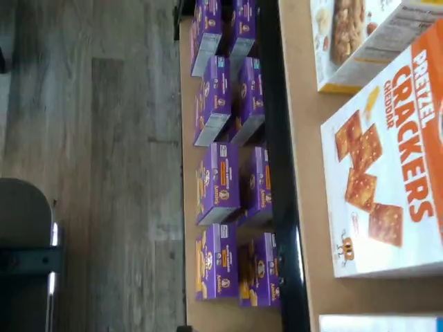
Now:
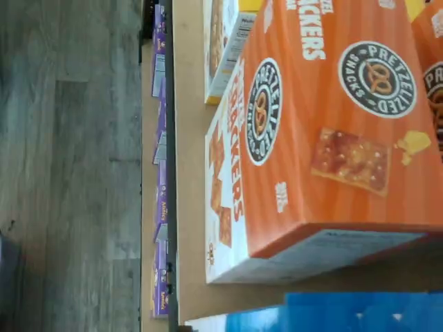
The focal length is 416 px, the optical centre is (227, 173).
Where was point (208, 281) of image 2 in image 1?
[338, 274]
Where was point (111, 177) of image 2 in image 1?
[150, 158]
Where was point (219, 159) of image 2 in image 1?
[368, 153]
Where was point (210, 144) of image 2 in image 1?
[339, 135]
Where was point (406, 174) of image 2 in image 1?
out of view
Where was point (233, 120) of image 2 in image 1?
[404, 114]
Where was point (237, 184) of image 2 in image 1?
[419, 183]
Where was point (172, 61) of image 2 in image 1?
[276, 46]
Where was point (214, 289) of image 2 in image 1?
[342, 282]
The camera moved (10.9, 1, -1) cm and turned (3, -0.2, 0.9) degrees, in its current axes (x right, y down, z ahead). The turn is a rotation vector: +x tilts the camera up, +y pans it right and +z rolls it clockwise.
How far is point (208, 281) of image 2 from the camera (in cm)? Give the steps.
Match in image 1: (338, 274)
Lens distortion: small
Corrected for the turn = (338, 274) rotated by (-3, 0.2, -0.9) degrees = (343, 296)
Shift in x = 343 - 208 = 135 px
Pixels from centre = 343 - 227 = 116 px
Depth = (focal length * move right - pixels from centre * move ahead) / shift = (416 * 10.9 - 116 * (-1)) / 135 = (4534.4 - (-116)) / 135 = 4650.4 / 135 = 34.4 cm
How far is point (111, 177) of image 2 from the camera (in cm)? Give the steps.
Match in image 1: (150, 158)
Lens distortion: small
Corrected for the turn = (150, 158) rotated by (-3, 0.2, -0.9) degrees = (151, 181)
Shift in x = 151 - 111 = 40 px
Pixels from centre = 151 - 227 = -76 px
Depth = (focal length * move right - pixels from centre * move ahead) / shift = (416 * 10.9 - (-76) * (-1)) / 40 = (4534.4 - 76) / 40 = 4458.4 / 40 = 111.5 cm
